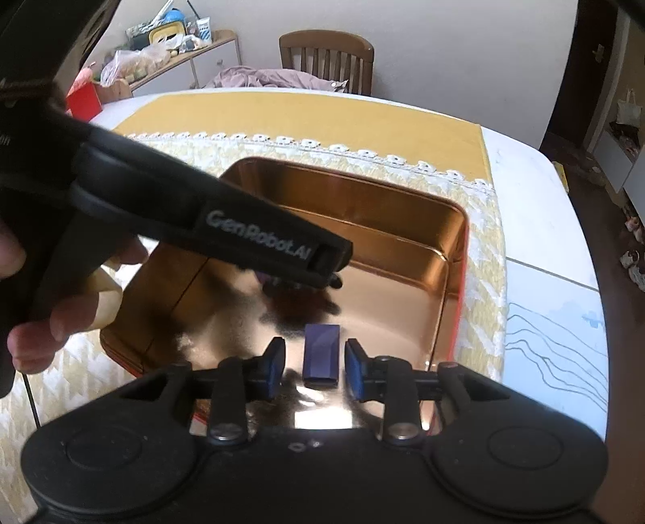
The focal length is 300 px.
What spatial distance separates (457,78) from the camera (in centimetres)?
82.8

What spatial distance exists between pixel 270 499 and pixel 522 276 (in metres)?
0.27

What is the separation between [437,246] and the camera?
0.722ft

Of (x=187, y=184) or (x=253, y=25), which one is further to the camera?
(x=253, y=25)

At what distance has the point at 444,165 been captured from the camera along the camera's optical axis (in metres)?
0.31

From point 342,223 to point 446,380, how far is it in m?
0.18

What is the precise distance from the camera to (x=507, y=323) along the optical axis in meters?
0.20

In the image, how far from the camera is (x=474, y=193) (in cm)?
28.4

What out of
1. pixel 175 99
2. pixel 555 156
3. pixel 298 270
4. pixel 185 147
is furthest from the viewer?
pixel 555 156

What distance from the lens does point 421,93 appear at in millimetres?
934

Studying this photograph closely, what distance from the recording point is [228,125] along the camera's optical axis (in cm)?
39.5

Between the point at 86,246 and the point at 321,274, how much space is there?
0.291 ft

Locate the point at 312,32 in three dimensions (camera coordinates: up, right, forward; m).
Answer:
(0.875, -0.016, 0.819)

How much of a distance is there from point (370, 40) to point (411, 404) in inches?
46.42

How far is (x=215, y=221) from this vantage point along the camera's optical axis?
0.228 feet

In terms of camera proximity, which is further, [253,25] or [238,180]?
[253,25]

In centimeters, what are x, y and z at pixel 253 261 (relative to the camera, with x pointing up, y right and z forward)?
(0.4, -1.7, 8.1)
